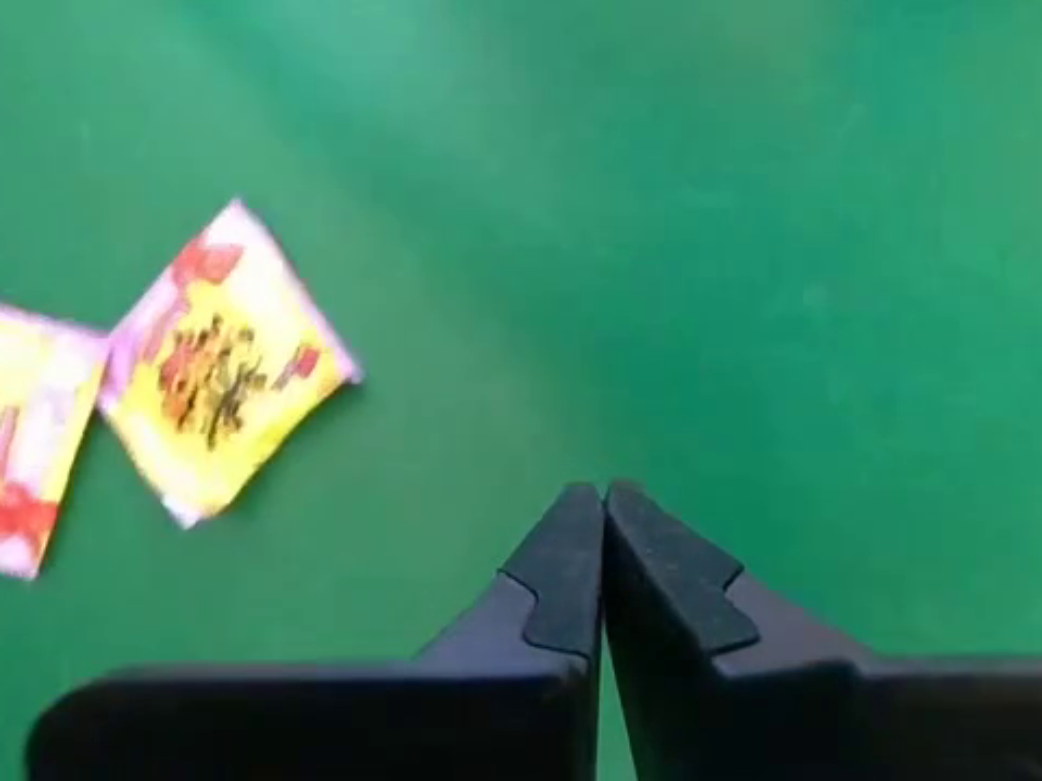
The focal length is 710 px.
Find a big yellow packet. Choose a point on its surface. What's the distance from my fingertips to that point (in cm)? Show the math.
Where the fingertips would meet: at (603, 512), depth ~ 10.9 cm
Big yellow packet: at (229, 354), depth ~ 21.7 cm
Ahead = object depth - fingertip depth = 21.7 - 10.9 = 10.8 cm
Right of the fingertips ~ -10.5 cm
Down from the fingertips ~ -3.0 cm
Distance = sqrt(ahead**2 + right**2 + down**2) = sqrt(10.8**2 + (-10.5)**2 + (-3.0)**2) = 15.4 cm
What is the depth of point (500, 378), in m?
0.21
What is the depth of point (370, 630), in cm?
20.3
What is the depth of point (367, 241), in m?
0.23
